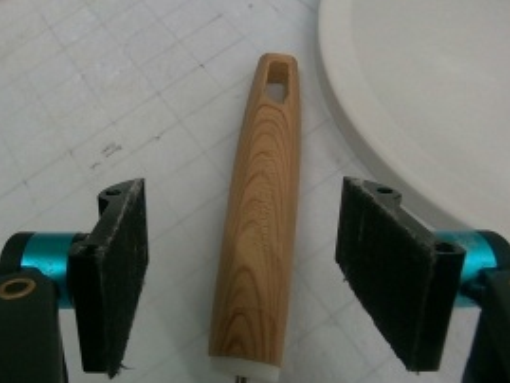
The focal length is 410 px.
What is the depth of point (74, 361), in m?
0.144
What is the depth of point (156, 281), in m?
0.151
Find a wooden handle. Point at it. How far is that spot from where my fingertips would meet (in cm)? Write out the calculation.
Where the fingertips would meet: at (234, 218), depth ≈ 11.2 cm
Wooden handle: at (253, 292), depth ≈ 11.8 cm
Forward = object depth − fingertip depth = 11.8 − 11.2 = 0.6 cm
Right of the fingertips ≈ 0.6 cm
Down from the fingertips ≈ 2.2 cm
Total distance = √(forward² + right² + down²) = √(0.6² + 0.6² + 2.2²) = 2.4 cm
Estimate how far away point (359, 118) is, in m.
0.148
